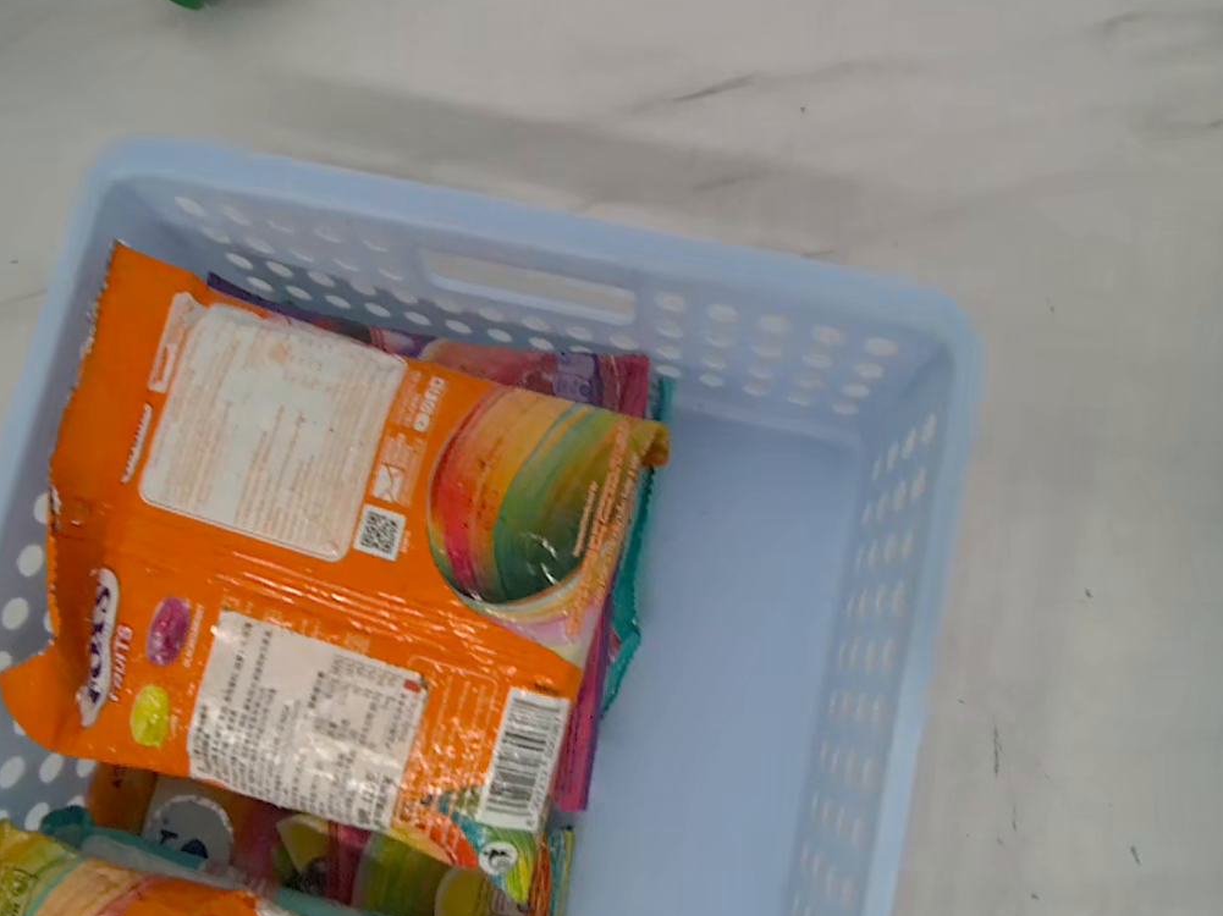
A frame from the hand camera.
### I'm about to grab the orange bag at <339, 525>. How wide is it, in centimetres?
16.0 cm

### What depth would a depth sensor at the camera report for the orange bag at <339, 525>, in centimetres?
23.2 cm

